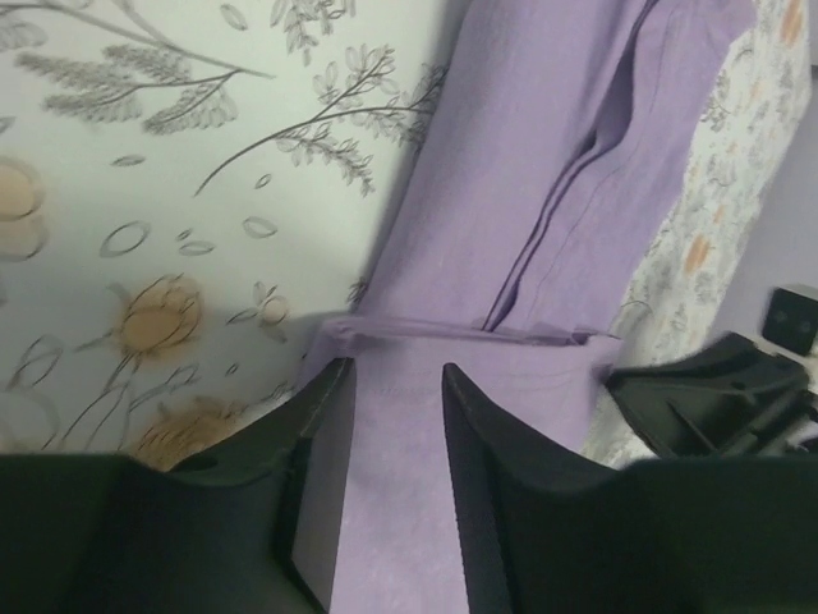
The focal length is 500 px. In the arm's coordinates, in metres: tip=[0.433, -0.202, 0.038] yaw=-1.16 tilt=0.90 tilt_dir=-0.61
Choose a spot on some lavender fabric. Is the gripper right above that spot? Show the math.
Lavender fabric: at (546, 182)
Where the gripper would land: (363, 355)
Offset right in the picture ≈ 0.093 m
Offset up in the picture ≈ 0.041 m
Picture right, in the arm's axes = (cos(yaw), sin(yaw)) = (cos(-1.16), sin(-1.16)) = (0.399, -0.917)
Picture up, in the arm's axes = (-sin(yaw), cos(yaw)) = (0.917, 0.399)
Move = offset right × picture right + offset up × picture up = 0.093 × (0.399, -0.917) + 0.041 × (0.917, 0.399) = (0.075, -0.069) m
Goal = tip + move = (0.433, -0.202) + (0.075, -0.069) = (0.508, -0.271) m
Distance to move = √(0.075² + (-0.069)²) = 0.102 m
Lined up (within 0.02 m)? 0.102 ≥ 0.02, so no
